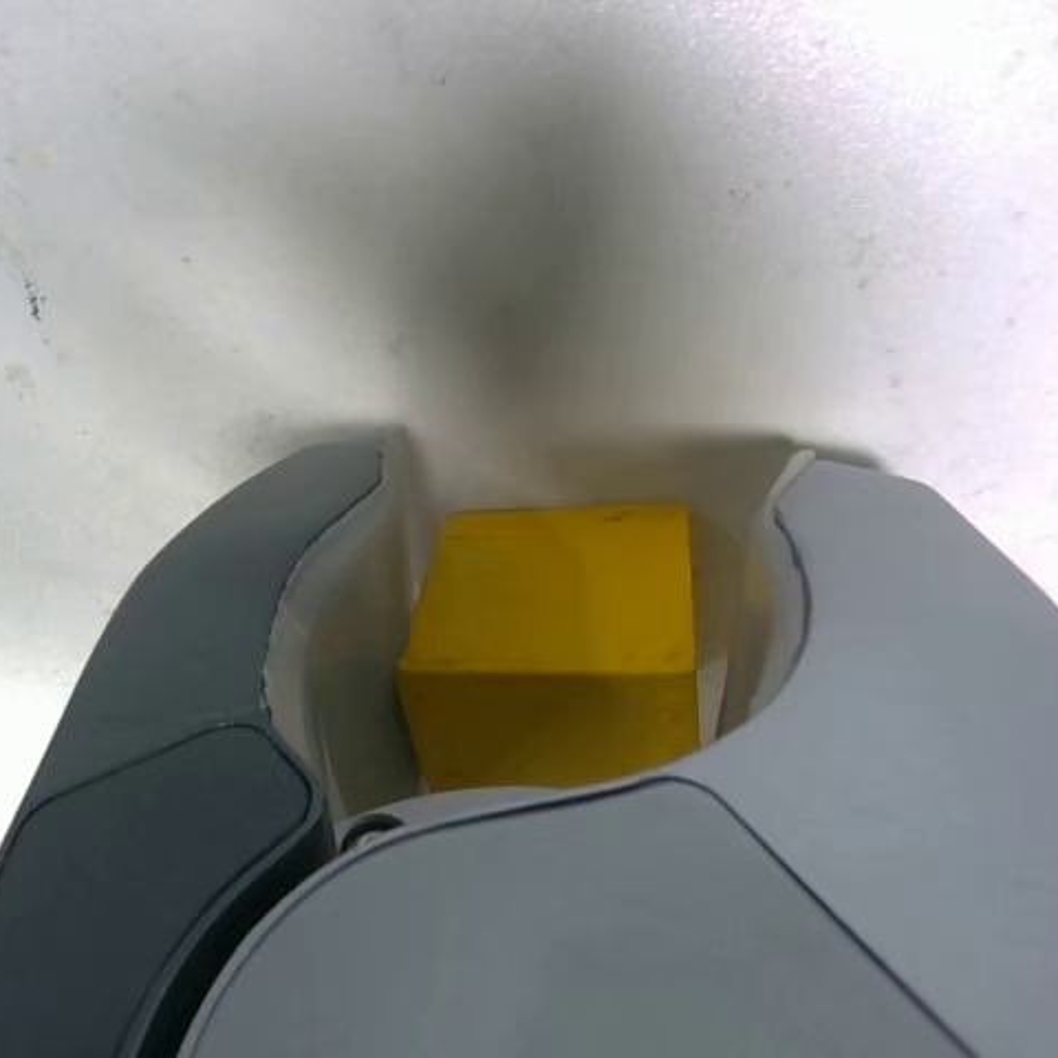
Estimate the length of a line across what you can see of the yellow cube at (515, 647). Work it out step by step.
Real span ≈ 4.0 cm
Endpoints: (405, 652), (698, 641)
Apparent span = √((698 - 405)² + (652 - 641)²) = 293 px
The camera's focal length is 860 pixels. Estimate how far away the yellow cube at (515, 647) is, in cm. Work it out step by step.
Depth = focal length · real span / apparent span = 860 · 4.0 / 293 = 11.7 cm
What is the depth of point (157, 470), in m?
0.161
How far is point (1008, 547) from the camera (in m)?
0.129
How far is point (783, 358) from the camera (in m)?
0.121
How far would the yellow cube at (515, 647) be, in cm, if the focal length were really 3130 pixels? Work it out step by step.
Depth = focal length · real span / apparent span = 3130 · 4.0 / 293 = 42.7 cm
